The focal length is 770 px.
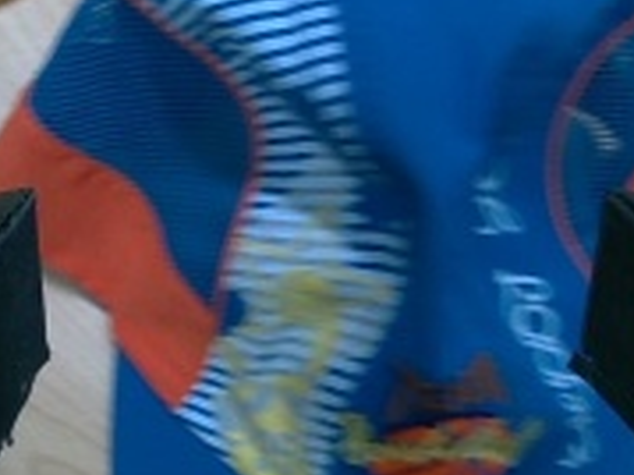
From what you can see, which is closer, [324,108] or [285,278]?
[324,108]

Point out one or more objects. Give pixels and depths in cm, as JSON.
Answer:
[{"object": "blue cap", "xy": [387, 221], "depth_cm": 15.8}]

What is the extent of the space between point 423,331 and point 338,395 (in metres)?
0.026

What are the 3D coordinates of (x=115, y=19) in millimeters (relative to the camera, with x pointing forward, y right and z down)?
(176, -48, -52)

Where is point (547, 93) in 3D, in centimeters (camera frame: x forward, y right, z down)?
(17.8, 5.2, -3.3)

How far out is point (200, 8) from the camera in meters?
0.157

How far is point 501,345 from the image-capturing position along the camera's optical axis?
0.171m

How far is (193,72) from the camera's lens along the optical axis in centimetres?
17.3

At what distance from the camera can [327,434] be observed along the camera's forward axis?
0.174 m

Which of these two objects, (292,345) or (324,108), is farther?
(292,345)

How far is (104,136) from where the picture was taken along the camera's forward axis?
198 mm

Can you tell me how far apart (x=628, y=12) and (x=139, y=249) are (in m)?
0.139

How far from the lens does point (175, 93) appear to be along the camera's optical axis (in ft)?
0.599

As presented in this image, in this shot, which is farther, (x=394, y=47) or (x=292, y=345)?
(x=292, y=345)

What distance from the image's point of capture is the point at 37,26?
25.8cm

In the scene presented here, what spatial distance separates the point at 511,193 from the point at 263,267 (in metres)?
0.063

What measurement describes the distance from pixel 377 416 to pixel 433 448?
1.4cm

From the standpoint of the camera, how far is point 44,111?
194 millimetres
